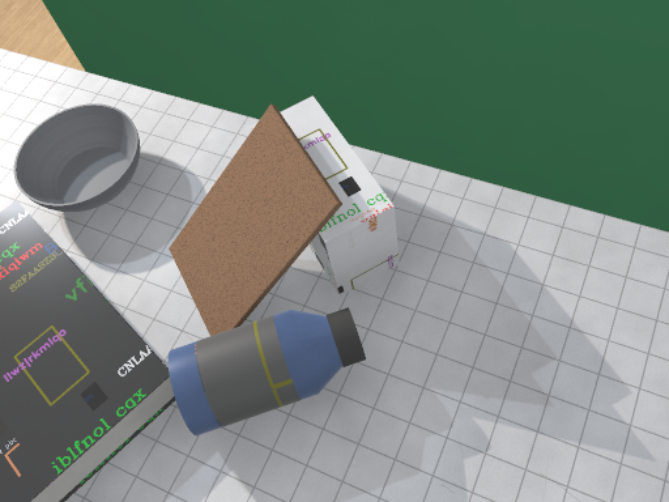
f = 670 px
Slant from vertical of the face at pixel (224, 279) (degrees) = 50
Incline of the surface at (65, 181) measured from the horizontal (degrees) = 0
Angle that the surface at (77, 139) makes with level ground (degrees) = 50
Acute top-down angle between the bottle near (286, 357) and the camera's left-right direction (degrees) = 17
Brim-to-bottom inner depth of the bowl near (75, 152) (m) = 0.027
